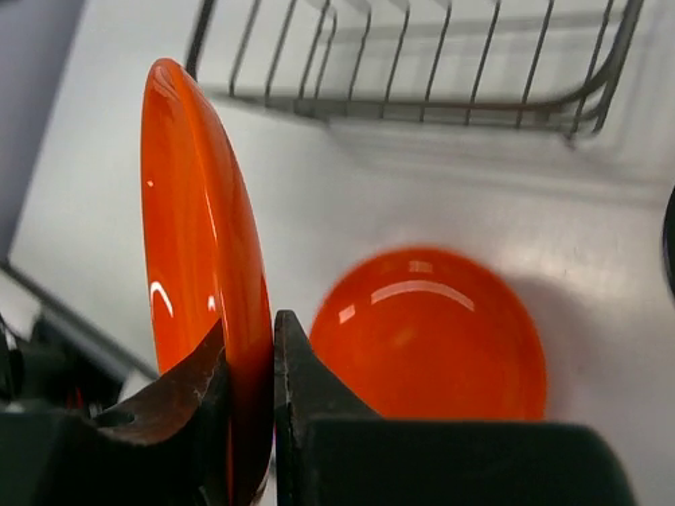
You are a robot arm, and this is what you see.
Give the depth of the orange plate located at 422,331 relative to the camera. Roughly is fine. 32 cm
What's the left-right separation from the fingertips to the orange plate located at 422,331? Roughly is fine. right by 9 cm
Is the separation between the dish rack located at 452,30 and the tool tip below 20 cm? no
